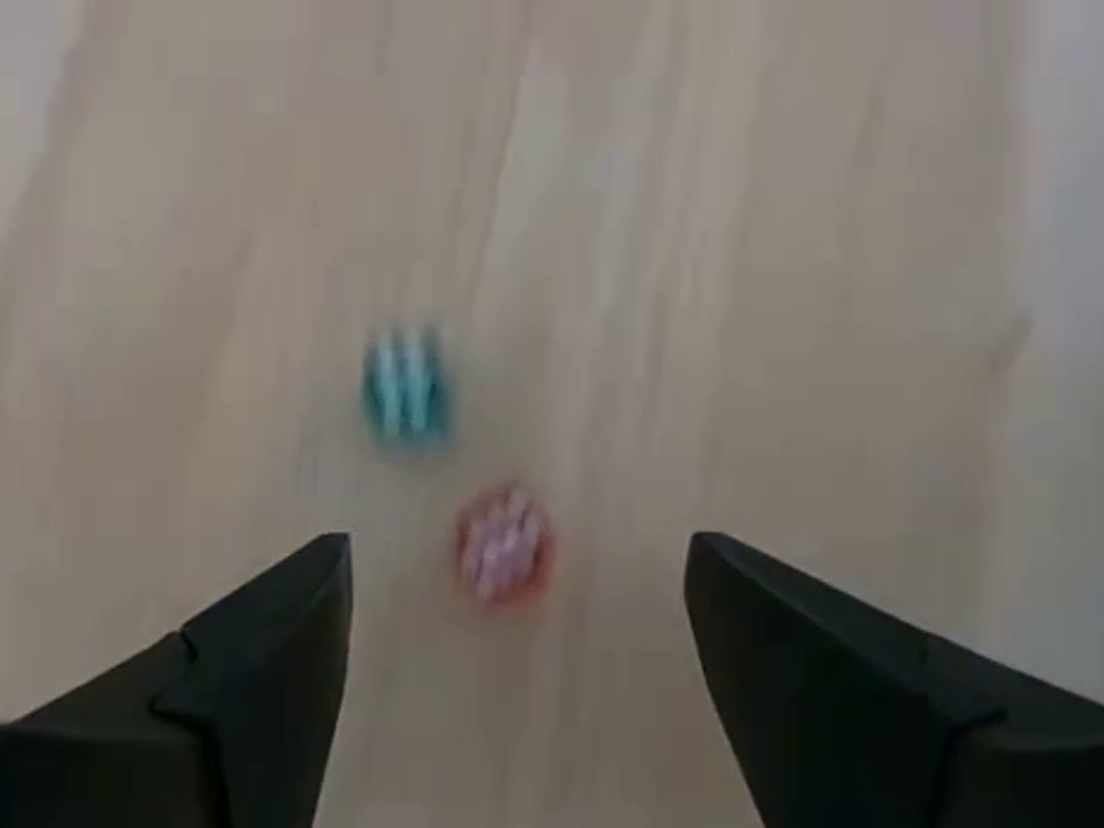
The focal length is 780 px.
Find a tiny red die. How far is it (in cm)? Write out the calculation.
Pixel: (506, 547)
Endpoints: (485, 493), (521, 602)
Span in pixels = √((521 − 485)² + (602 − 493)²) = 115 px
True span ≈ 2.0 cm
Distance = focal length × true span / span in pixels = 780 × 2.0 / 115 = 13.6 cm
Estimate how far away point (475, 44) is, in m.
0.163
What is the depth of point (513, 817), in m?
0.129
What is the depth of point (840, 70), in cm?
15.3
